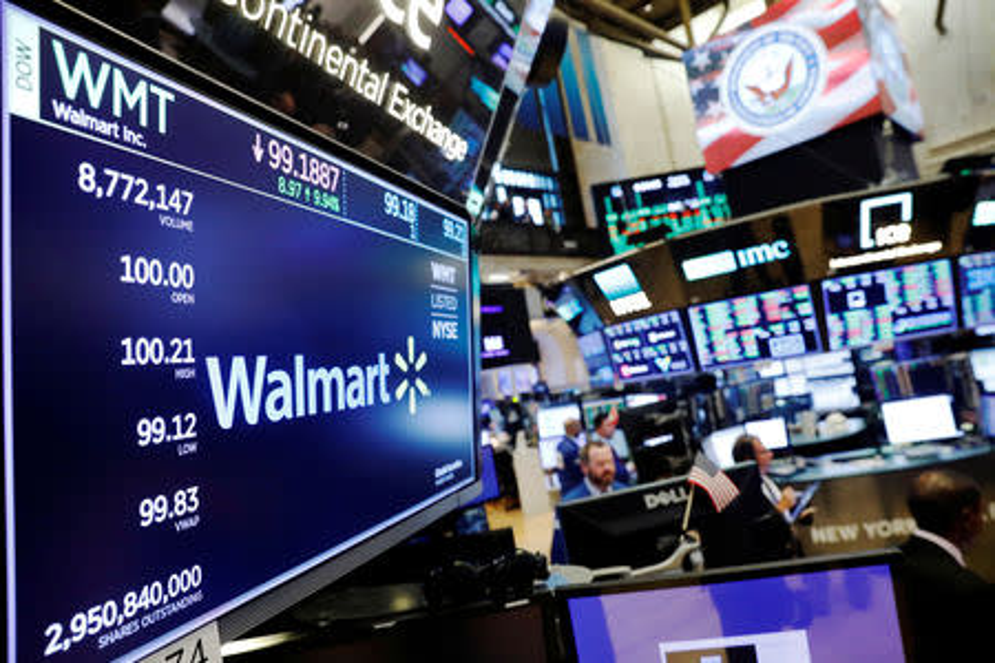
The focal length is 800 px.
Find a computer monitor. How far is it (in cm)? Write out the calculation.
Location: (626, 524)
Endpoints: (564, 542), (708, 502)
Size in the image = √((708 - 564)² + (542 - 502)²) = 149 px
True size ≈ 48.0 cm
Depth = focal length × true size / size in the image = 800 × 48.0 / 149 = 257.7 cm
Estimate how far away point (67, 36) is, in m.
1.405
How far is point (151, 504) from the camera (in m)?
1.442
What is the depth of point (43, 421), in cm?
135.0
